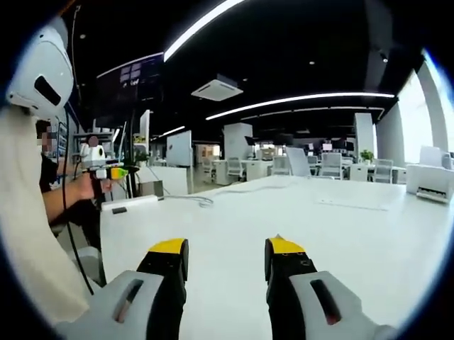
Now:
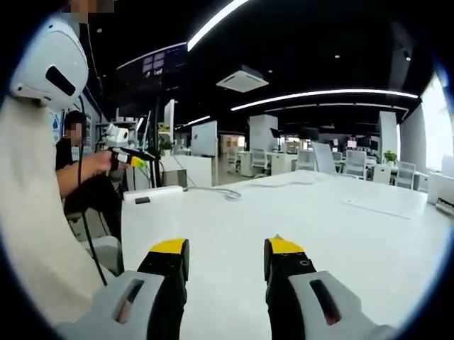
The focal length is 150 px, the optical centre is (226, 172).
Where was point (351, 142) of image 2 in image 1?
[326, 145]
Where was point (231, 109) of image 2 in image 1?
[206, 118]
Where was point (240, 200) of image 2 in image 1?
[214, 207]
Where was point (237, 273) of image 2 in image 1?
[215, 274]
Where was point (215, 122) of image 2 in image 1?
[189, 132]
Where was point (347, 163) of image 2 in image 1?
[323, 166]
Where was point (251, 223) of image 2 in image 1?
[226, 227]
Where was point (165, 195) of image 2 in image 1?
[141, 205]
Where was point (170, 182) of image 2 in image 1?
[146, 193]
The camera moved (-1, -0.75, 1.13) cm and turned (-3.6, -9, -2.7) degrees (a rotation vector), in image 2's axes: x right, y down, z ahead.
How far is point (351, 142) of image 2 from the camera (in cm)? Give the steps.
Match in image 1: (326, 145)
Lens distortion: too large to triangulate
Estimated depth ≈ 377.3 cm
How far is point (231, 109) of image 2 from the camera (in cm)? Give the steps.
Match in image 1: (206, 118)
Lens distortion: small
Corrected for the turn = (206, 118) rotated by (3.6, 9, 2.7) degrees = (232, 107)
Shift in y = 107 − 109 = -2 px, too small to triangulate
Estimated depth ≈ 487.4 cm
